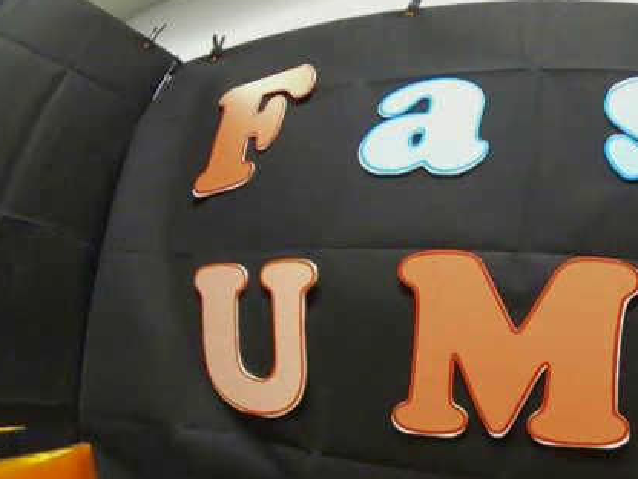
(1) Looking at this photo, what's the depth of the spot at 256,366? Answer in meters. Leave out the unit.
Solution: 0.658
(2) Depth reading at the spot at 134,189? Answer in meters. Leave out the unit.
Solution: 0.883
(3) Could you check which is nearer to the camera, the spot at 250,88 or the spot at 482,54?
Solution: spot at 482,54
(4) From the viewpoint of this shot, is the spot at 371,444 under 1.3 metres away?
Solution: Yes.
